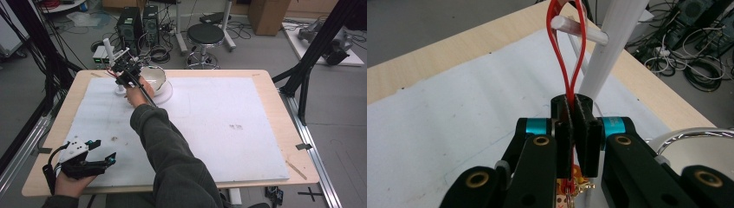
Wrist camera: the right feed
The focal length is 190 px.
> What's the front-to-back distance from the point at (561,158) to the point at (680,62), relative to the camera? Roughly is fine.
Around 44 inches deeper.
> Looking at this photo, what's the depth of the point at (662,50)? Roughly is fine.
Somewhere near 47 inches.
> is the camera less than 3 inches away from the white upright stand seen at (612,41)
no
